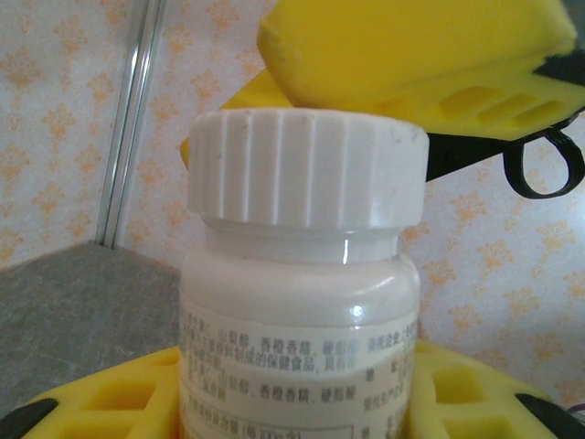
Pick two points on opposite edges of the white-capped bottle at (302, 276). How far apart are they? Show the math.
Real size: about 3.8 cm
Edges: (182, 270), (419, 283)
Size in the image = sqrt((419 - 182)^2 + (283 - 270)^2) = 237 px
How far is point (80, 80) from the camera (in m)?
0.553
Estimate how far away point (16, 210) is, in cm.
52.3
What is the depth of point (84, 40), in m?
0.534
